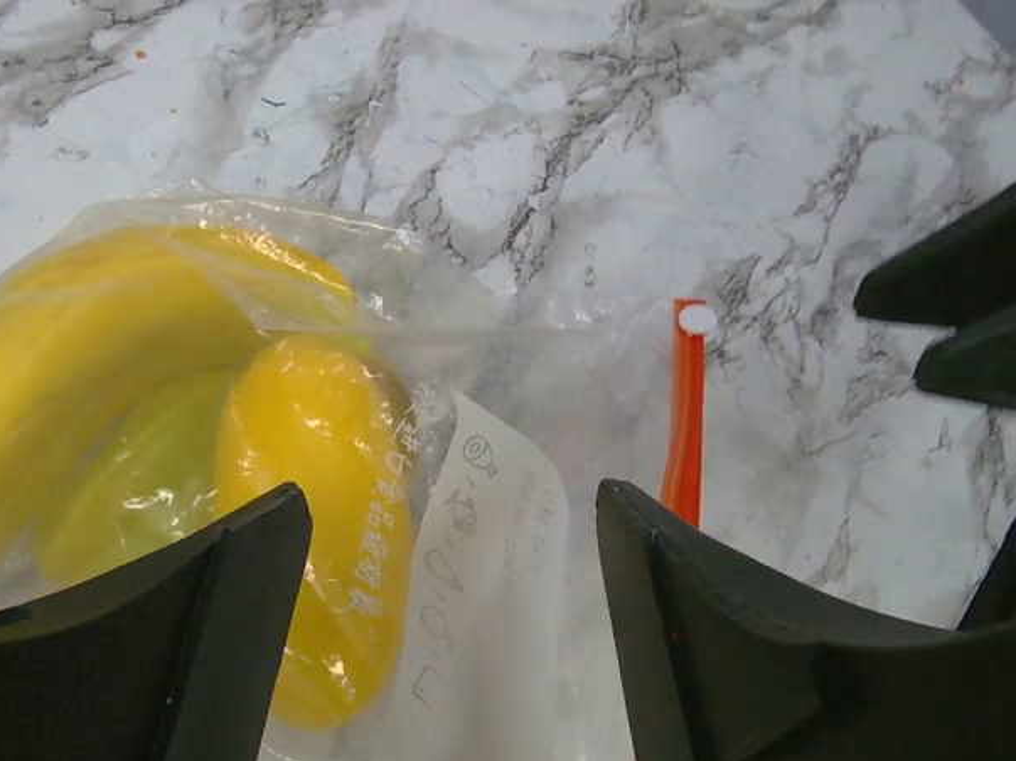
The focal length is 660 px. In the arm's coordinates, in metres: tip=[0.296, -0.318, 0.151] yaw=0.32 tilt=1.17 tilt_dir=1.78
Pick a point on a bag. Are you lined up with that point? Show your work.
Bag: at (201, 349)
Spot straight below the gripper: (382, 546)
Gap right in the picture ~ -0.067 m
Gap up in the picture ~ 0.054 m
Picture right, in the arm's axes = (cos(yaw), sin(yaw)) = (cos(0.32), sin(0.32)) = (0.949, 0.315)
Picture up, in the arm's axes = (-sin(yaw), cos(yaw)) = (-0.315, 0.949)
Move = gap right * picture right + gap up * picture up = -0.067 * (0.949, 0.315) + 0.054 * (-0.315, 0.949) = (-0.081, 0.030) m
New position = tip + move = (0.296, -0.318) + (-0.081, 0.030) = (0.215, -0.288) m
Distance to move = sqrt((-0.081)**2 + 0.030**2) = 0.086 m
Lined up (within 0.02 m)? 0.086 >= 0.02, so no
